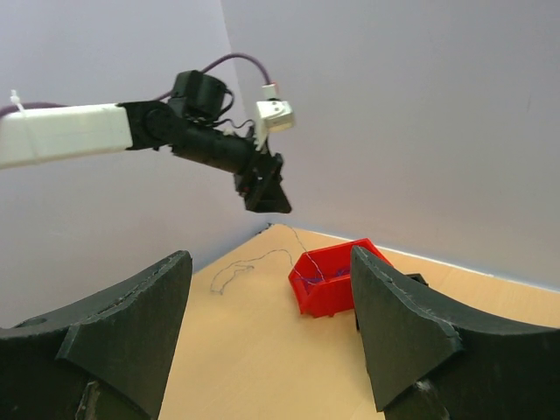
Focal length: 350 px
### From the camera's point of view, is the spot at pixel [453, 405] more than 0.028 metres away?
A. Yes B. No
A.

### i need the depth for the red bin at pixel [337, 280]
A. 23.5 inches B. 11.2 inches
A.

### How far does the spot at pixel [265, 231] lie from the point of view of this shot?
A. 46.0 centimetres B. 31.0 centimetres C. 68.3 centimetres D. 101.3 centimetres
D.

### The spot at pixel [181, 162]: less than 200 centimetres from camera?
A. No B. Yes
B.

